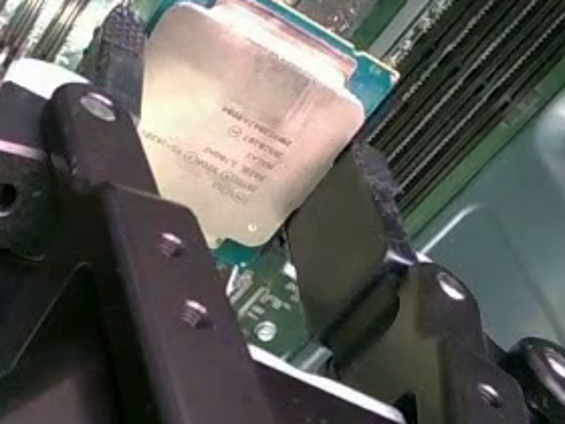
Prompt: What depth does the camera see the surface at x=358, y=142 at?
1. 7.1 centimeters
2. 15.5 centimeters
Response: 2.

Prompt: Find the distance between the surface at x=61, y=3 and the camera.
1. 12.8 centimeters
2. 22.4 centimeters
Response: 2.

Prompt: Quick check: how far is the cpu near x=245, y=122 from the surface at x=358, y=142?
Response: 2.3 centimeters.

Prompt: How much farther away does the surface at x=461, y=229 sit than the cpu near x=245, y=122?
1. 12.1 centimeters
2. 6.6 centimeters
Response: 1.

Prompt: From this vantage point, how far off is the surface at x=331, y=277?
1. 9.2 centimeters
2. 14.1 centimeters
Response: 2.

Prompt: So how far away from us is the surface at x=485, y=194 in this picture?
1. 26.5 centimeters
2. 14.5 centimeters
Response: 1.

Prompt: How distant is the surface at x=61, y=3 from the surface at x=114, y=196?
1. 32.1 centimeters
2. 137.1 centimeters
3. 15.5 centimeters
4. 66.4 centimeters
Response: 3.

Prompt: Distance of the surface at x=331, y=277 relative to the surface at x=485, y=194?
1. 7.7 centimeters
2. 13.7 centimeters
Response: 2.

